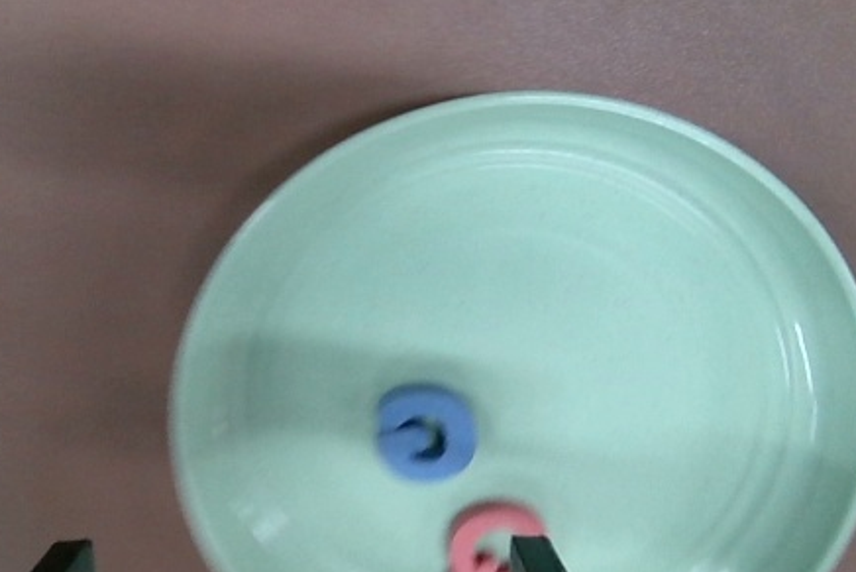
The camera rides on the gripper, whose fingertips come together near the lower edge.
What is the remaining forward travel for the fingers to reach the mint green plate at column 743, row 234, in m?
roughly 0.053 m
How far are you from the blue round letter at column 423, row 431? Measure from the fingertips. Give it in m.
roughly 0.078 m
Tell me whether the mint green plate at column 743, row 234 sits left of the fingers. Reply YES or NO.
NO
